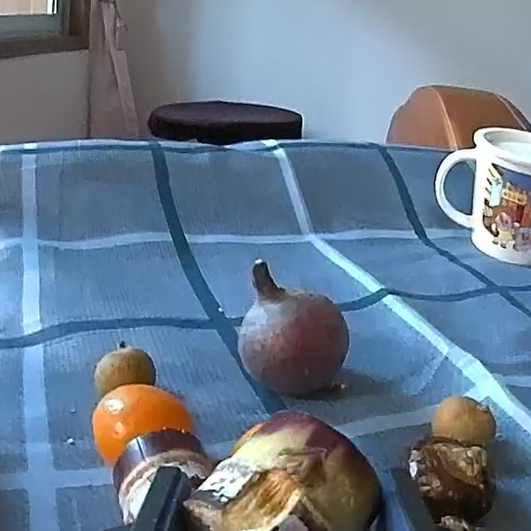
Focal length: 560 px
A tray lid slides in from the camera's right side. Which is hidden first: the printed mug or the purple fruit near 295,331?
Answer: the printed mug
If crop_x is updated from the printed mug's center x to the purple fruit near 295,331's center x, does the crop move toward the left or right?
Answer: left
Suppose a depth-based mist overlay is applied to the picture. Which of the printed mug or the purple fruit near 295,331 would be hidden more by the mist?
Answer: the printed mug
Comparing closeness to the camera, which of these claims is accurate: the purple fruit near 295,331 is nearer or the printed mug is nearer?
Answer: the purple fruit is nearer
